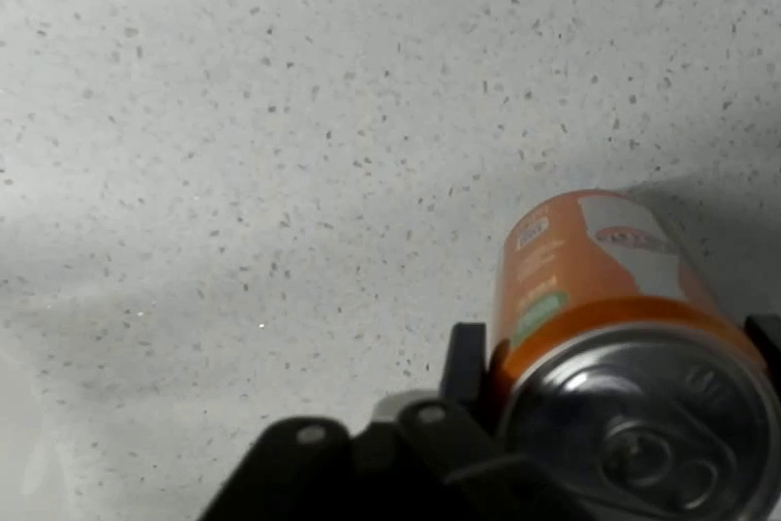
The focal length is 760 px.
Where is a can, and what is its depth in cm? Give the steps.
Location: (632, 399)
Endpoints: (490, 351), (762, 360)
Size in pixels = √((762 − 490)² + (360 − 351)²) = 272 px
True size ≈ 4.9 cm
Distance = focal length × true size ÷ size in pixels = 760 × 4.9 ÷ 272 = 13.7 cm
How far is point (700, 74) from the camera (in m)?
0.251
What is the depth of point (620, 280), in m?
0.143
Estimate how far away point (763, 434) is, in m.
0.133
